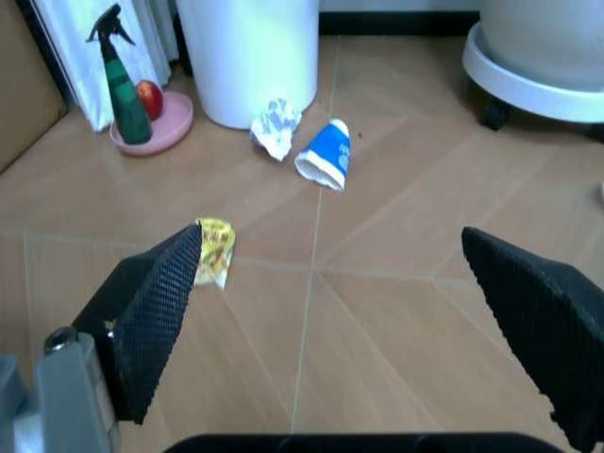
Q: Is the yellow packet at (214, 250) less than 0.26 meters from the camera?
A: No
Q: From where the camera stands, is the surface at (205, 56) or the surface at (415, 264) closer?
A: The surface at (415, 264)
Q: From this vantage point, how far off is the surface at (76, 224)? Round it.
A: About 0.65 meters
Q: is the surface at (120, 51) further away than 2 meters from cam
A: No
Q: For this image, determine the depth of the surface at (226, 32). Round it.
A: About 0.68 meters
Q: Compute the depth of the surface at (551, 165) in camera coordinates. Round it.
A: About 0.67 meters
